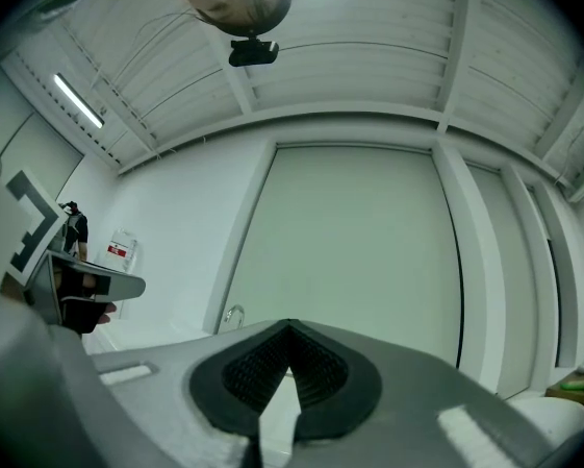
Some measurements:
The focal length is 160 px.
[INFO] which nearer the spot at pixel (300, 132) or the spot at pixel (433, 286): the spot at pixel (433, 286)
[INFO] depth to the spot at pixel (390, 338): 653 millimetres
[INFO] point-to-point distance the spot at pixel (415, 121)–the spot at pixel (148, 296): 2719 millimetres
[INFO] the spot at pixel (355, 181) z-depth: 1123 millimetres
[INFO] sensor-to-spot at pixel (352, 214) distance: 1012 millimetres
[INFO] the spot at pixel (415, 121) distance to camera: 1091 millimetres
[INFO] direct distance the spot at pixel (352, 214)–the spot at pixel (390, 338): 775 millimetres
